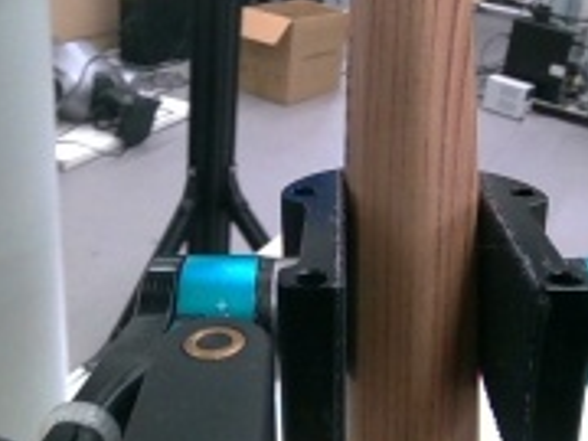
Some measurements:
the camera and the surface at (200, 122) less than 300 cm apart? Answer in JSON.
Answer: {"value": true}
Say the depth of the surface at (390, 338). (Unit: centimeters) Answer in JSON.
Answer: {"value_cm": 9.5}
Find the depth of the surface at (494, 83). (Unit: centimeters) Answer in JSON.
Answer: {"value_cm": 320.5}
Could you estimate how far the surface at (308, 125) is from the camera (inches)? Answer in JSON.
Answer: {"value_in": 113.8}
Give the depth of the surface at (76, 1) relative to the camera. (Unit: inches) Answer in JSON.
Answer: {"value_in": 121.4}
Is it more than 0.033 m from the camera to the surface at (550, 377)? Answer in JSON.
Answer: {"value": true}
